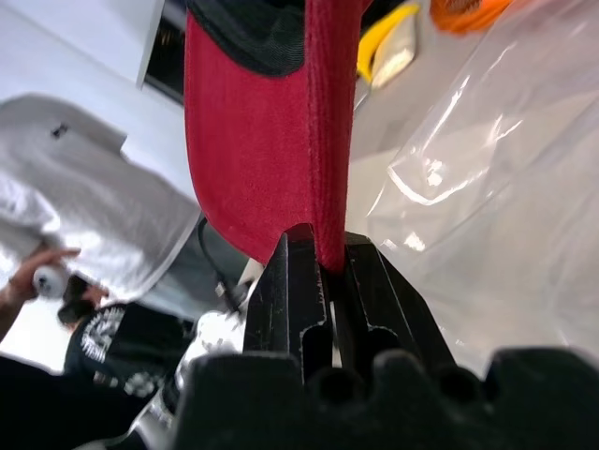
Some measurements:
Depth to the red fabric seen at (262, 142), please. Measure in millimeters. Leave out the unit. 177
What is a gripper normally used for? A gripper is normally used for grasping and holding objects.
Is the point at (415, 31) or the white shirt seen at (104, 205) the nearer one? point at (415, 31)
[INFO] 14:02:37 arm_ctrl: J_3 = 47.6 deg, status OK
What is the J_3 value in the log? 47.6 deg
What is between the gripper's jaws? A piece of red fabric is between the gripper's jaws.
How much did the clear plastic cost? I can't tell its price from the photo.
